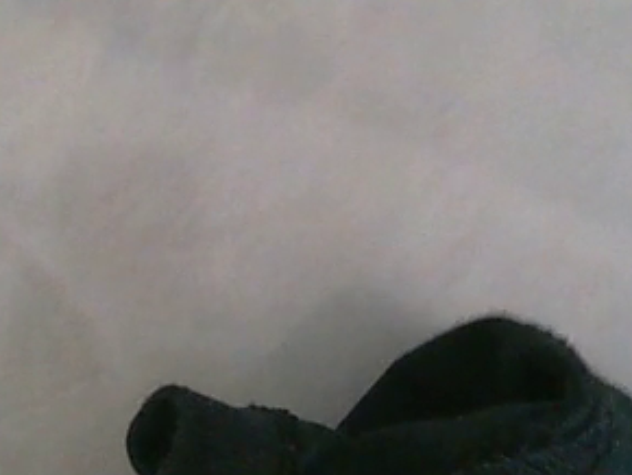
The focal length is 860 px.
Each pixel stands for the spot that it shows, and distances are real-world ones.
As the crow flies, the spot at pixel <223, 225> to the spot at pixel <436, 227> is three centimetres.
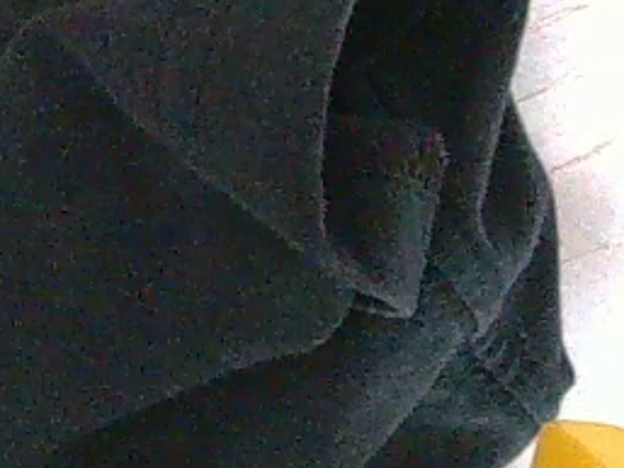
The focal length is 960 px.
As the crow flies, the spot at pixel <617, 258> to the spot at pixel <297, 301> is eight centimetres.
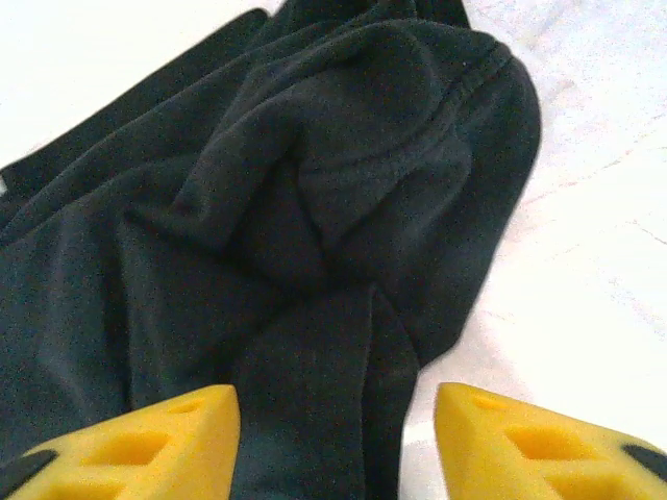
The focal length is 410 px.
As the crow flies, the spot at pixel <626, 176> to the spot at pixel <369, 76> is twelve centimetres.
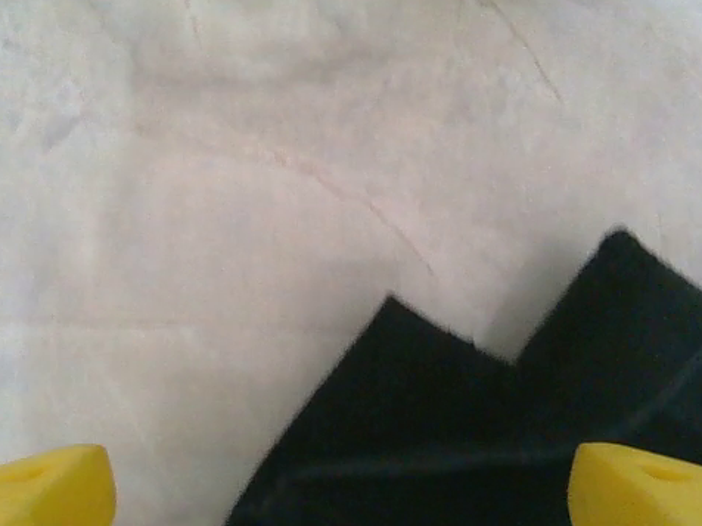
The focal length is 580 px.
As the crow flies, the spot at pixel <96, 326> to the spot at pixel <384, 111> is nine centimetres.
